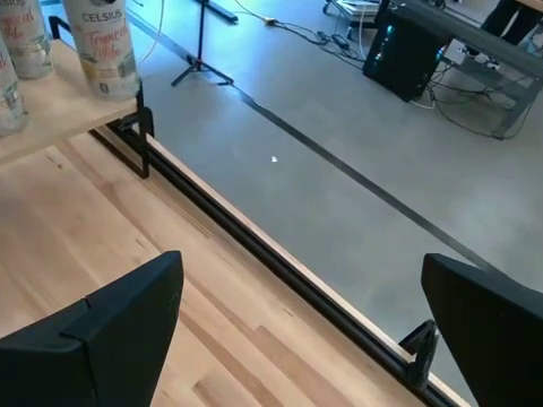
What's the depth to the surface at <189, 183>? Round it.

Approx. 24 in.

Say the depth of the surface at <326, 159>. Round it.

Approx. 83 in.

Do you think the surface at <172, 178> or the surface at <192, 259> is closer to the camera?

The surface at <192, 259>.

